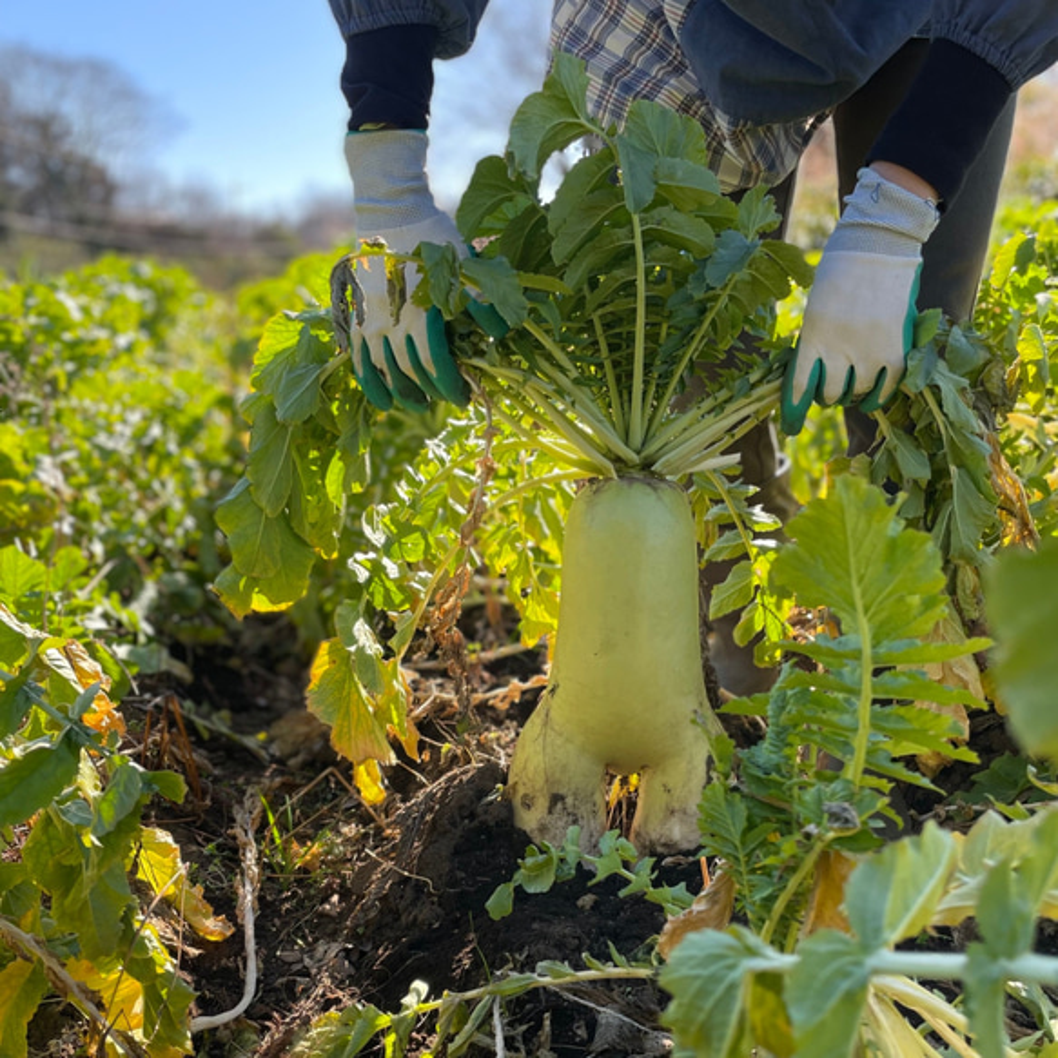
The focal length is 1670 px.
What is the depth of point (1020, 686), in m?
0.66
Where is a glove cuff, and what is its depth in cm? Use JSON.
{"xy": [884, 220], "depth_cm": 118.8}
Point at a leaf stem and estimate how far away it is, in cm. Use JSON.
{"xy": [637, 338], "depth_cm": 117.3}
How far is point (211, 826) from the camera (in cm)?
138.6
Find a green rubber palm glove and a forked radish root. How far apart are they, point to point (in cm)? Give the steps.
Green rubber palm glove: at (403, 224), depth ≈ 129.9 cm
Forked radish root: at (621, 674), depth ≈ 117.9 cm
Offset in the image plane ≈ 37.6 cm
Depth offset = 129.9 - 117.9 = 12.0 cm
Distance = √(offset in the image plane² + depth offset²) = √(37.6² + 12.0²) = 39.5 cm
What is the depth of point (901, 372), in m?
1.18
